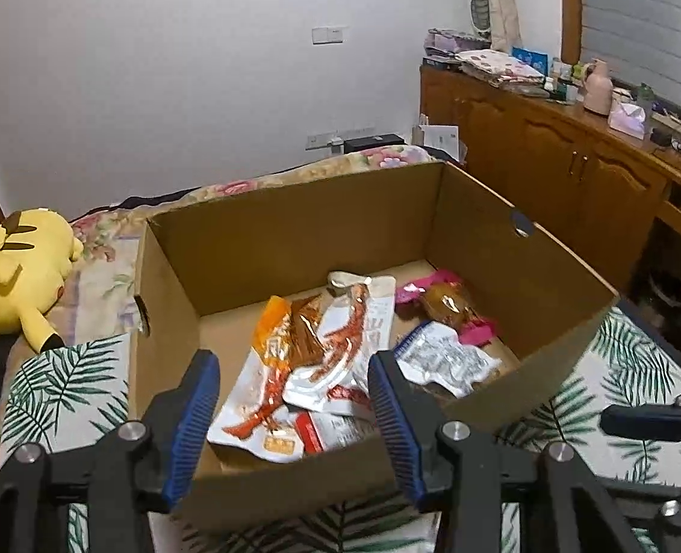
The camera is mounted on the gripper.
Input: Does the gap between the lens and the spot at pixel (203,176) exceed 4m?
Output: No.
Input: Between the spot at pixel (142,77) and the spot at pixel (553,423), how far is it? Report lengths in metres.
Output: Best guess: 1.92m.
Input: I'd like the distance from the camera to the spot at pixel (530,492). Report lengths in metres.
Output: Roughly 0.07m.
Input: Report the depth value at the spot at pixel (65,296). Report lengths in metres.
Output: The depth is 0.72m.
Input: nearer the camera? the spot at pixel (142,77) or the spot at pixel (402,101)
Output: The spot at pixel (142,77) is nearer.
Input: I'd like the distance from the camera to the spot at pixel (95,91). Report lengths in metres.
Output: Roughly 1.32m.
